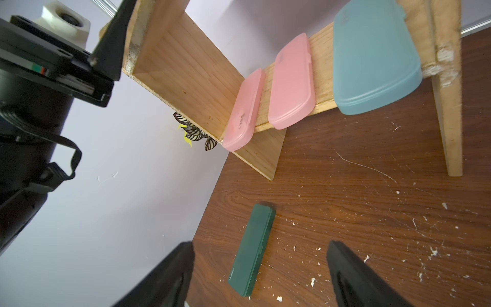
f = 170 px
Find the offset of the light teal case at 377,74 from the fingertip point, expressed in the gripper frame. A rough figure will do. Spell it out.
twelve centimetres to the right / eight centimetres up / twelve centimetres forward
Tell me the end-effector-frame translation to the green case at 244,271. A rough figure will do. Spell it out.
three centimetres to the left / thirty-four centimetres down / nineteen centimetres forward
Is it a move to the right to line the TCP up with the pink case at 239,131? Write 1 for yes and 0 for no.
0
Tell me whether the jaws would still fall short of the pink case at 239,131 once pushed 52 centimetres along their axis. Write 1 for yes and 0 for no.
0
